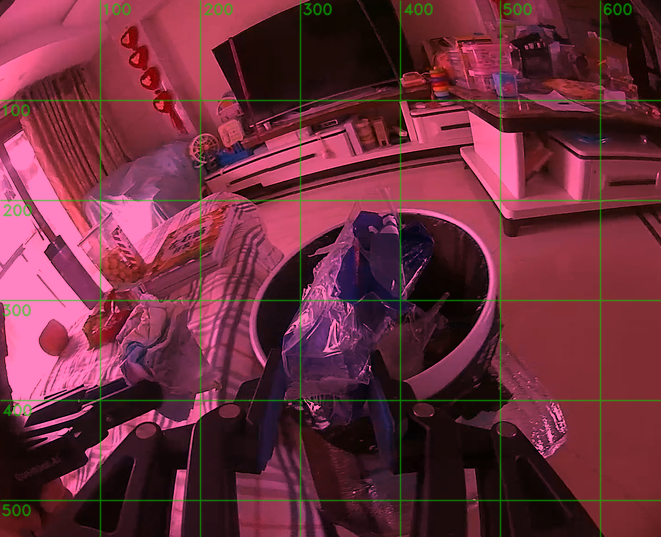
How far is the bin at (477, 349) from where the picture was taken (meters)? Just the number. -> 0.15
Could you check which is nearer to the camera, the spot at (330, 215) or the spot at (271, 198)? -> spot at (330, 215)
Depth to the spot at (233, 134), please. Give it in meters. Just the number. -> 1.81
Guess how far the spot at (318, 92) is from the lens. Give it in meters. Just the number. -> 1.55
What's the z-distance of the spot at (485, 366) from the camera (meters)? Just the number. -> 0.16
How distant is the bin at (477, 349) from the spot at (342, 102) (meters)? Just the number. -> 1.73
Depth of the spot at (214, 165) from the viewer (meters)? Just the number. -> 1.92
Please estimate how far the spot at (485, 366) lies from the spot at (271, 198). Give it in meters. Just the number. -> 1.90
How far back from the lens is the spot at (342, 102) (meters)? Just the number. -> 1.53
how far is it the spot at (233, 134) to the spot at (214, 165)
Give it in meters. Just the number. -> 0.28
